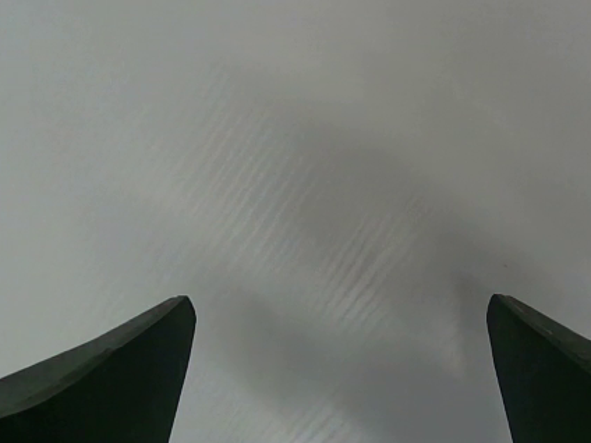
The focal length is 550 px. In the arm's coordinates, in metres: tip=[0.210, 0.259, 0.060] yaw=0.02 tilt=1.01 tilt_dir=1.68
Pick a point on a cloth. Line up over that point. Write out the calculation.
Cloth: at (339, 124)
Going straight down, the gripper lands at: (357, 311)
Offset right in the picture ≈ -0.006 m
Offset up in the picture ≈ 0.069 m
Picture right, in the arm's axes = (cos(yaw), sin(yaw)) = (cos(0.02), sin(0.02)) = (1.000, 0.020)
Picture up, in the arm's axes = (-sin(yaw), cos(yaw)) = (-0.020, 1.000)
Move = offset right · picture right + offset up · picture up = -0.006 · (1.000, 0.020) + 0.069 · (-0.020, 1.000) = (-0.007, 0.069) m
Target = tip + move = (0.210, 0.259) + (-0.007, 0.069) = (0.203, 0.328) m
Length of the move = √((-0.007)² + 0.069²) = 0.069 m
Lined up already (within 0.02 m)? 0.069 ≥ 0.02, so no
